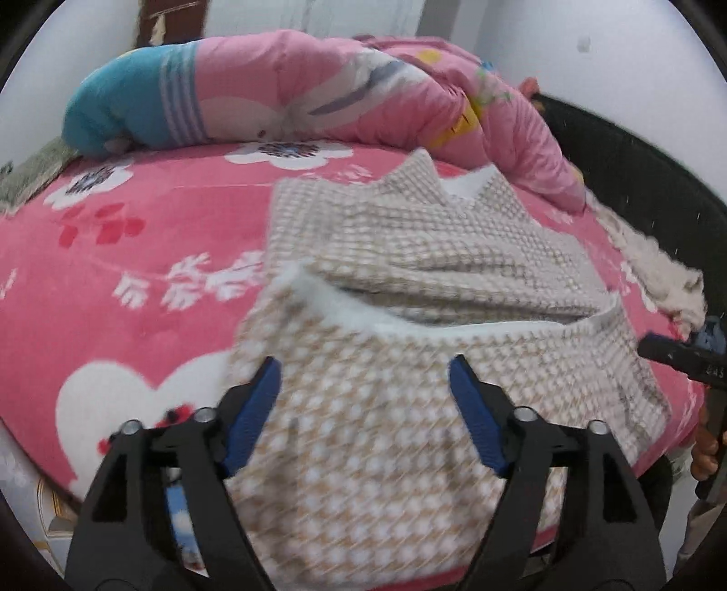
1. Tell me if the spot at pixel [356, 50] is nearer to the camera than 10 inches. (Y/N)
N.
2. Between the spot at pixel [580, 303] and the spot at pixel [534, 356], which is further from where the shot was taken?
The spot at pixel [580, 303].
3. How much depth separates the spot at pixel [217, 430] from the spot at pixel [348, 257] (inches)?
5.6 inches.
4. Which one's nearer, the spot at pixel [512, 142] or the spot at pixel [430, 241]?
The spot at pixel [430, 241].
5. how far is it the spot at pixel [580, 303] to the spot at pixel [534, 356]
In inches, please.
4.5 inches.
